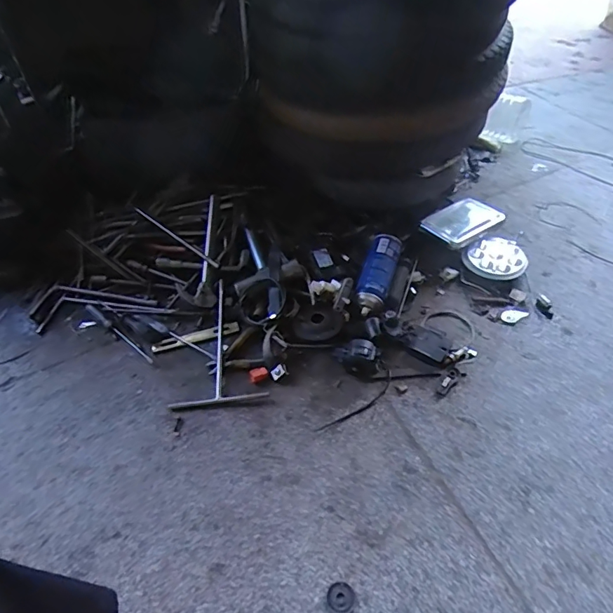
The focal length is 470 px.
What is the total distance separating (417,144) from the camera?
1.086 meters

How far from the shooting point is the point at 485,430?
80.2cm

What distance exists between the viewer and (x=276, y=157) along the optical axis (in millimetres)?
1182

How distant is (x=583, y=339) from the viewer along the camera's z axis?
36.01 inches

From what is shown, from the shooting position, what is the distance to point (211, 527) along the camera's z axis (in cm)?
72.5

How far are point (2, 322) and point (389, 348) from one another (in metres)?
0.839

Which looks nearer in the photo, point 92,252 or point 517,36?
point 92,252

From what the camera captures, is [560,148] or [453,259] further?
[560,148]

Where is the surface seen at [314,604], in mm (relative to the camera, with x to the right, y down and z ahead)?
(11, 407, 648)

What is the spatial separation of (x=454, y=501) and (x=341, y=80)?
2.901 ft

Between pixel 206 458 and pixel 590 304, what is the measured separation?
81.0 centimetres

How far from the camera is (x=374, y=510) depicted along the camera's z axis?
0.727m

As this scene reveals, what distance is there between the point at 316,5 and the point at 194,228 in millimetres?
544

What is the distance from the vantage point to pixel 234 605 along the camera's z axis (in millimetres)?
653

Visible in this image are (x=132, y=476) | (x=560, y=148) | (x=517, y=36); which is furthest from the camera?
(x=517, y=36)

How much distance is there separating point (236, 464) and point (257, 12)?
0.893 meters

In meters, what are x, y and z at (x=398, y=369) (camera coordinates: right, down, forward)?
(0.168, 0.116, 0.871)

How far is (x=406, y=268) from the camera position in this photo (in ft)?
3.304

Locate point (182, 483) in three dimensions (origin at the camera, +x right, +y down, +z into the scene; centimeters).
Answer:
(-20.3, 28.9, 77.3)

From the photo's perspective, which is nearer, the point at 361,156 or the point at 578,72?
the point at 361,156

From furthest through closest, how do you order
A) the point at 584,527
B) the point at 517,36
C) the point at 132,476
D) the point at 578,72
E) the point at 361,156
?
the point at 517,36, the point at 578,72, the point at 361,156, the point at 132,476, the point at 584,527

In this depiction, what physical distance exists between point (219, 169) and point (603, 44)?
5.455 ft

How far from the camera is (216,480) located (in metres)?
0.773
